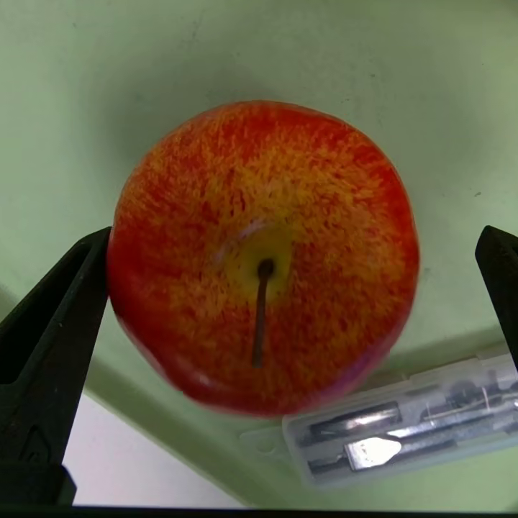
1. What's the apple's width? No need to be exact.
About 0.06 m across.
2. What's the distance from my viewpoint to the apple? No need to be exact.
Around 0.09 m.
